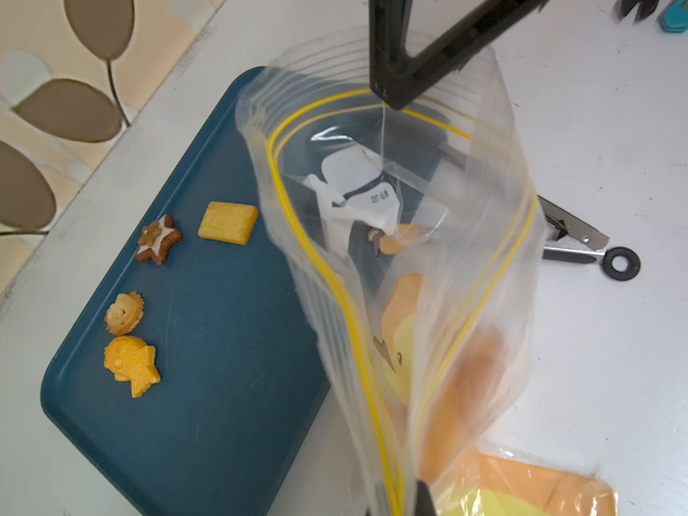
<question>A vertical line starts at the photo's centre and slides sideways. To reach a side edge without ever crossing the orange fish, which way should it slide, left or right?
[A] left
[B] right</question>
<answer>B</answer>
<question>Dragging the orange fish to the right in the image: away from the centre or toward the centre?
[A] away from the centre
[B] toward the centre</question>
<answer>B</answer>
